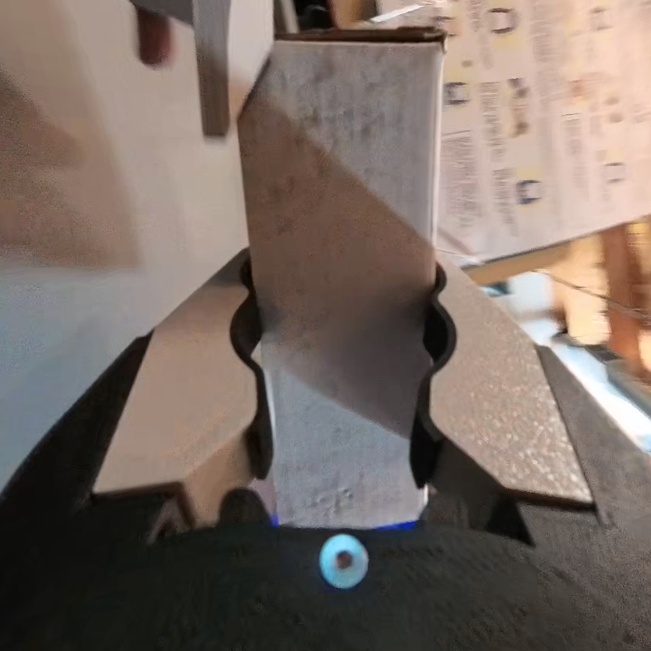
1. Distance of the spot at (410, 192) from the lens?
Around 99 mm
2. In the actual world, the spot at (425, 152) is how far from the spot at (194, 525)?
Around 92 mm
3. I want to know how far the spot at (425, 152) is from the camera.
Around 95 mm
